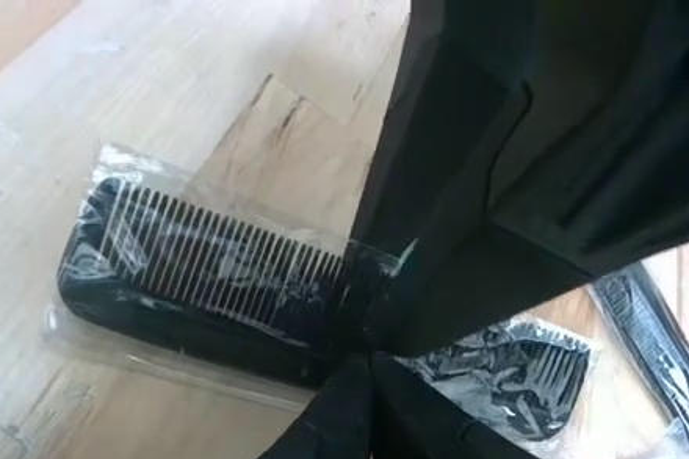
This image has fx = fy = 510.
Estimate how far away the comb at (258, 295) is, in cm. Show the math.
Actual size: about 5.9 cm
Edges: (69, 243), (362, 324)
Apparent size = sqrt((362 - 69)^2 + (324 - 243)^2) = 304 px
Distance from the camera = focal length * actual size / apparent size = 510 * 5.9 / 304 = 9.9 cm
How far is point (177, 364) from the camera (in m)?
0.097
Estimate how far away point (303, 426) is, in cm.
7.0
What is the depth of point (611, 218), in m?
0.078
